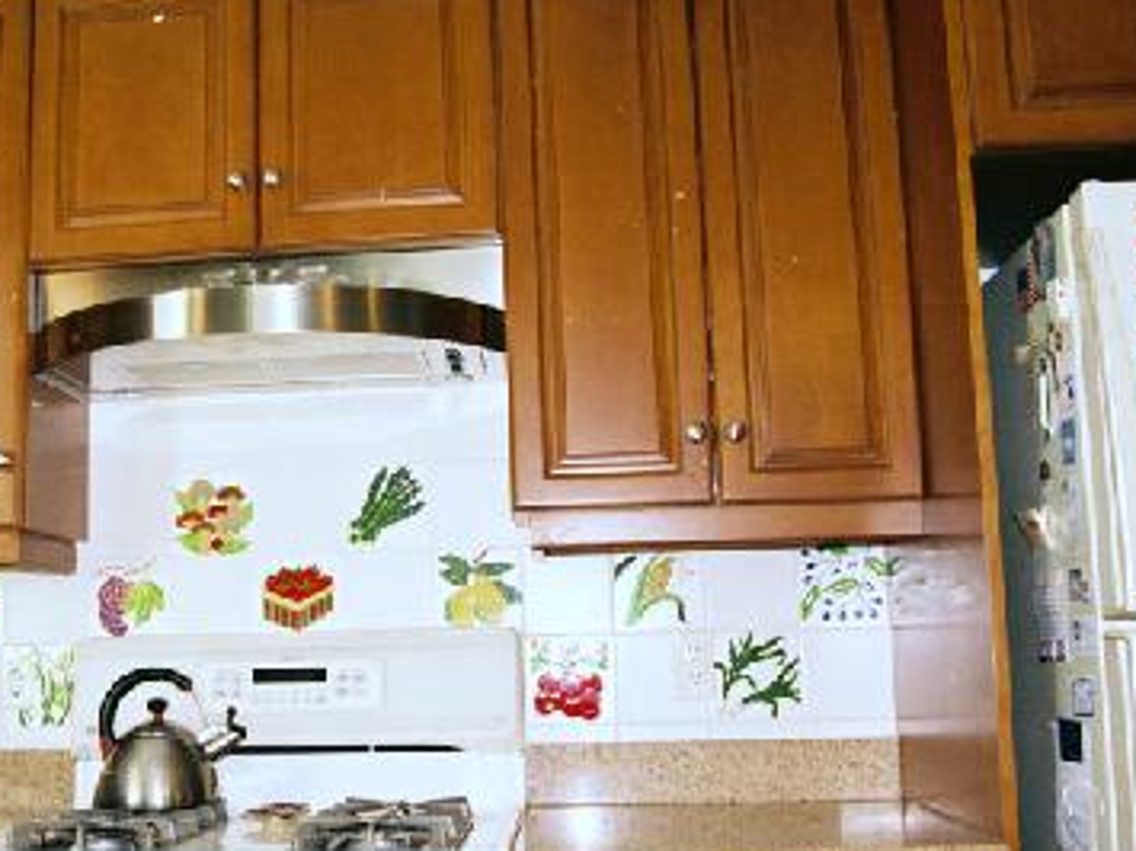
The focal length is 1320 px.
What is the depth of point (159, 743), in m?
1.96
